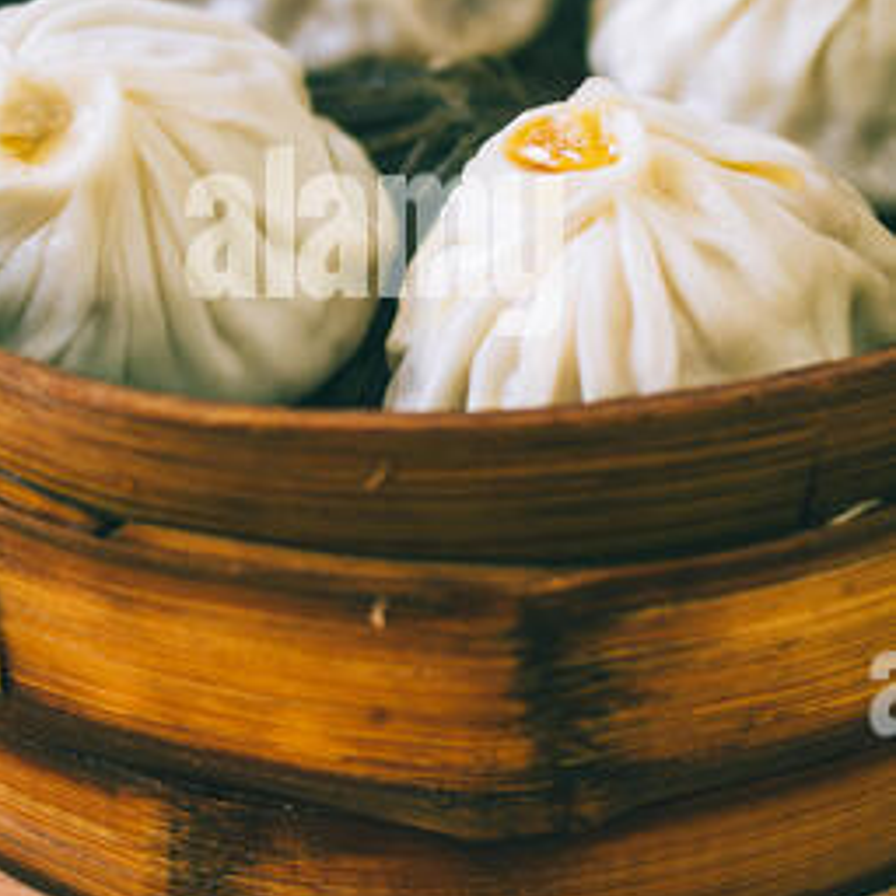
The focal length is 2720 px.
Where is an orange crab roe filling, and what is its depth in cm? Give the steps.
Pixel: (561, 145)
Edge pixels: (505, 145), (614, 141)
Size in pixels = √((614 − 505)² + (145 − 141)²) = 109 px
True size ≈ 1.1 cm
Distance = focal length × true size ÷ size in pixels = 2720 × 1.1 ÷ 109 = 27.4 cm
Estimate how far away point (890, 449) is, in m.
0.250
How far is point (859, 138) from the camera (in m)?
0.323
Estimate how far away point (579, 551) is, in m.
0.248
